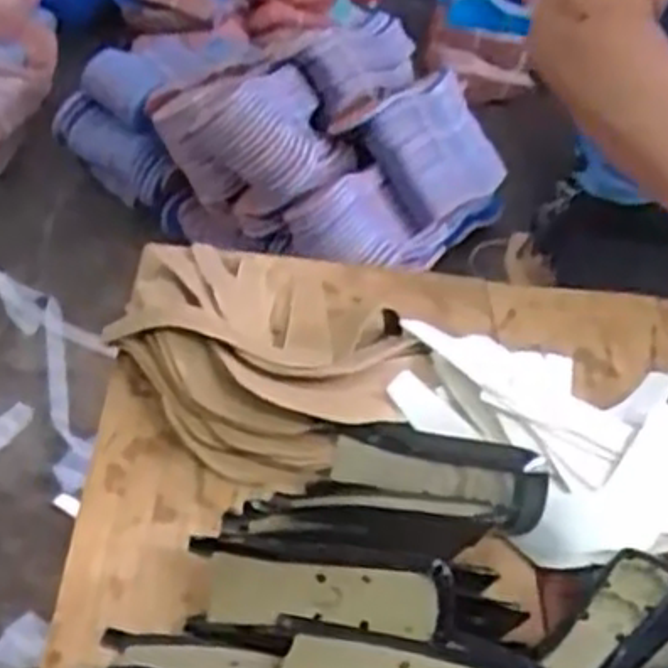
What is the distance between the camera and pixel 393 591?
44.5 cm

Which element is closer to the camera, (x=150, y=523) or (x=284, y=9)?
(x=150, y=523)

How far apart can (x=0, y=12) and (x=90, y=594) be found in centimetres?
189.4

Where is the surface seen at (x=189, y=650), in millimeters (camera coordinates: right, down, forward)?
(-64, 139, 445)

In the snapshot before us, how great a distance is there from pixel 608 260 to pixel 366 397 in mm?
554

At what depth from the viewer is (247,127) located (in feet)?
5.38

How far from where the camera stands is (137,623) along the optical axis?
1.513 feet

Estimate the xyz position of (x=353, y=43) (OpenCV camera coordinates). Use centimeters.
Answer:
(3.1, -49.7, 178.5)

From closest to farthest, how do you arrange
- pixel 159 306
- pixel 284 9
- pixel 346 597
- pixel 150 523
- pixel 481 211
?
pixel 346 597, pixel 150 523, pixel 159 306, pixel 481 211, pixel 284 9

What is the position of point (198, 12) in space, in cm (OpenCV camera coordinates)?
(-28.4, -66.7, 215.2)

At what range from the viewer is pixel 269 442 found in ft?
1.73

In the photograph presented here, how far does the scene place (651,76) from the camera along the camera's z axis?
2.353 feet

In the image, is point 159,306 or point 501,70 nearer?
point 159,306

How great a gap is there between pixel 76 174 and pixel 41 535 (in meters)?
0.79

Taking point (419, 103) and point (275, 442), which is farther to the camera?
point (419, 103)

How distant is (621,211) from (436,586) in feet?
2.19

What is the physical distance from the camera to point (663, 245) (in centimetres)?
98.3

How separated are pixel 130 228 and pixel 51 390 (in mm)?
479

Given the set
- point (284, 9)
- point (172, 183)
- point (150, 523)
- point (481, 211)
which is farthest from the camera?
point (284, 9)

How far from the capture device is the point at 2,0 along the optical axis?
210.8cm

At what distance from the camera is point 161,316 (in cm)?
57.4

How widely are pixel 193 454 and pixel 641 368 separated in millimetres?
301

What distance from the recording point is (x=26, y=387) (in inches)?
58.43
